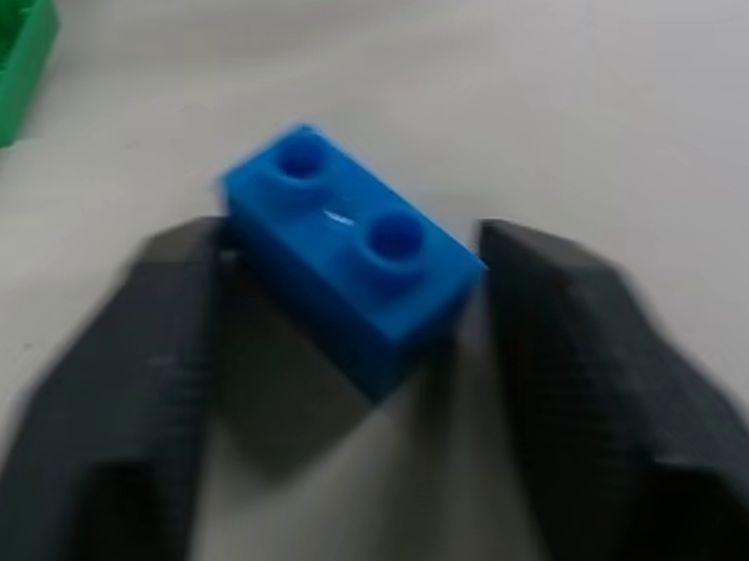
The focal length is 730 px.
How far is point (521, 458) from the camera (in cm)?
9.0
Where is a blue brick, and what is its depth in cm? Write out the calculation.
Position in the image: (352, 269)
Edges: (287, 303), (397, 194)
Size in the image = sqrt((397 - 287)^2 + (303 - 194)^2) = 155 px
Real size ≈ 2.1 cm
Distance from the camera = focal length * real size / size in the image = 730 * 2.1 / 155 = 9.9 cm
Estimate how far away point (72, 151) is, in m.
0.13
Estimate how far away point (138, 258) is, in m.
0.10
